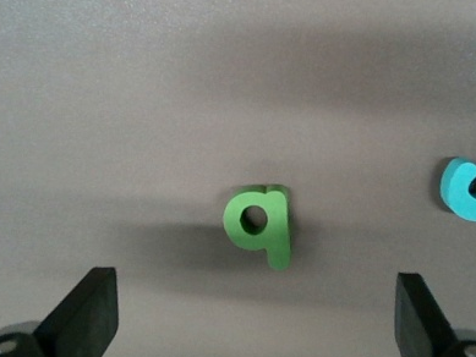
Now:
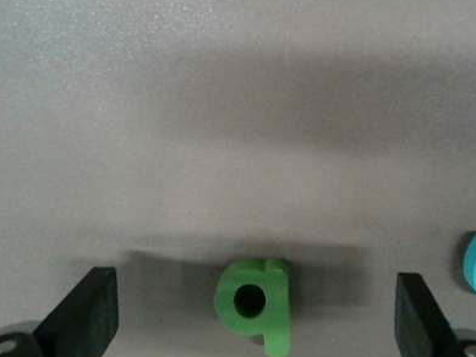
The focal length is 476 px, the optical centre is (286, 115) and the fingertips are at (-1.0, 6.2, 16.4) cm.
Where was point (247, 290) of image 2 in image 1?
[251, 210]
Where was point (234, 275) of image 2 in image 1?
[239, 198]
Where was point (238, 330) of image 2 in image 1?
[244, 245]
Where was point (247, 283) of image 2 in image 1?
[251, 204]
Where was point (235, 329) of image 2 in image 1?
[242, 244]
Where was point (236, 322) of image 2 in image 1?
[242, 238]
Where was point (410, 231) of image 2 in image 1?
[394, 159]
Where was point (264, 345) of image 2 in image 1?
[267, 258]
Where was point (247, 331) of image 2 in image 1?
[252, 246]
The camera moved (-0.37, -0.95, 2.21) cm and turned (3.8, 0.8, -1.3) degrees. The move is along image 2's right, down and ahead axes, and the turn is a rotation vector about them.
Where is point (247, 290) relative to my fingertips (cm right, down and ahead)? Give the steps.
Same point in image 1: (251, 210)
Lens distortion: small
With the camera's turn undone = (251, 210) rotated by (-3.8, -0.8, 1.3) degrees = (241, 243)
Disparity in y = 243 - 290 = -47 px
Pixels from centre = 243 - 115 = 128 px
Depth = (focal length * move down - pixels from centre * move ahead) / disparity = (476 * (-0.95) - 128 * 2.21) / (-47) = (-452.2 - 282.88) / (-47) = -735.08 / (-47) = 15.6 cm
Right of the camera = (x - centre x) * depth / focal length = (247 - 286) * 15.6 / 476 = -1.3 cm
Down from the camera = (y - centre y) * depth / focal length = (290 - 115) * 15.6 / 476 = 5.7 cm
Offset = (right, down, depth) - fingertips = (-1.3, 5.7, 15.6) - (-1.0, 6.2, 16.4) = (-0.3, -0.5, -0.8) cm
Between the fingers? yes
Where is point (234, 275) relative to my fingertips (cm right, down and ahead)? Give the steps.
Same point in image 1: (239, 198)
Lens distortion: small
With the camera's turn undone = (239, 198) rotated by (-3.8, -0.8, 1.3) degrees = (229, 230)
Disparity in y = 230 - 275 = -45 px
Pixels from centre = 230 - 115 = 115 px
Depth = (focal length * move down - pixels from centre * move ahead) / disparity = (476 * (-0.95) - 115 * 2.21) / (-45) = (-452.2 - 254.15) / (-45) = -706.35 / (-45) = 15.7 cm
Right of the camera = (x - centre x) * depth / focal length = (234 - 286) * 15.7 / 476 = -1.7 cm
Down from the camera = (y - centre y) * depth / focal length = (275 - 115) * 15.7 / 476 = 5.3 cm
Offset = (right, down, depth) - fingertips = (-1.7, 5.3, 15.7) - (-1.0, 6.2, 16.4) = (-0.7, -0.9, -0.7) cm
Between the fingers? yes
